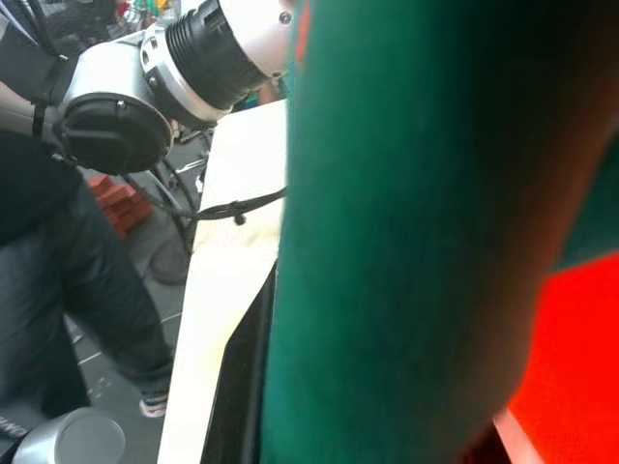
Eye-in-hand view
Query: Quick one: the spot at pixel (143,53) or the spot at pixel (425,286), which is farther out from the camera? Reply in plain English.
Result: Checking the spot at pixel (425,286) against the spot at pixel (143,53), the farther from the camera turns out to be the spot at pixel (143,53).
Query: Let me know the depth of the spot at pixel (340,257). No need to be exact. Reply in plain English.
Result: In this image, the depth of the spot at pixel (340,257) is roughly 62 mm.
Query: how far is the spot at pixel (450,114) from the spot at pixel (388,130) in real life
No need to be exact. Reply in plain English.
Result: The spot at pixel (388,130) and the spot at pixel (450,114) sit about 9 mm from each other.
Query: How far does the camera sit from the spot at pixel (450,114)? No need to be exact. Reply in plain English.
Result: In camera coordinates, the spot at pixel (450,114) has a depth of 56 mm.
